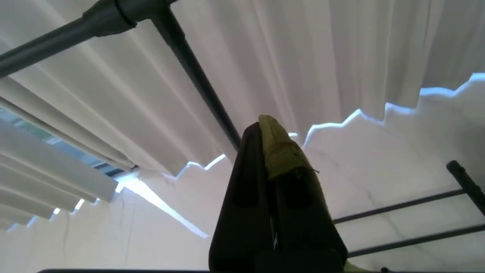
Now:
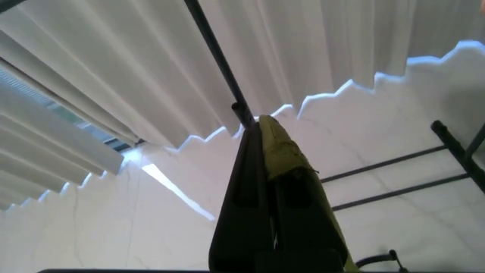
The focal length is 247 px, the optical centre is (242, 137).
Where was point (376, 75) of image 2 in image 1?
[386, 106]
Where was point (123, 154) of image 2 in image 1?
[118, 179]
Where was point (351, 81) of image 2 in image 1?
[359, 111]
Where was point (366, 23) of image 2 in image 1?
[379, 56]
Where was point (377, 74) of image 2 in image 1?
[387, 105]
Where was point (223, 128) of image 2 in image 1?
[224, 156]
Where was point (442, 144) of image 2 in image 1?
[460, 188]
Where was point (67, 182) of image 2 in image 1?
[57, 209]
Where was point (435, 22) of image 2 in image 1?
[450, 55]
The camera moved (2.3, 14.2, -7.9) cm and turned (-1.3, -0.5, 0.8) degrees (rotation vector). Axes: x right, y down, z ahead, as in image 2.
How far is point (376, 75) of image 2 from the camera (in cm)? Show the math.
Same point in image 1: (386, 106)
Lens distortion: small
Without the rotation = (386, 106) rotated by (1.3, 0.5, -0.8) degrees = (389, 98)
Disparity in y = 98 - 75 = 23 px
Pixels from centre = 98 - 137 = -39 px
Depth = (focal length × move down - pixels from centre × move ahead) / disparity = (247 × 14.2 - (-39) × (-7.9)) / 23 = (3507.4 - 308.1) / 23 = 3199.3 / 23 = 139.1 cm
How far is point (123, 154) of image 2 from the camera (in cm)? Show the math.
Same point in image 1: (118, 179)
Lens distortion: small
Without the rotation = (118, 179) rotated by (1.3, 0.5, -0.8) degrees = (122, 175)
Disparity in y = 175 - 154 = 21 px
Pixels from centre = 175 - 137 = 38 px
Depth = (focal length × move down - pixels from centre × move ahead) / disparity = (247 × 14.2 - 38 × (-7.9)) / 21 = (3507.4 - (-300.2)) / 21 = 3807.6 / 21 = 181.3 cm
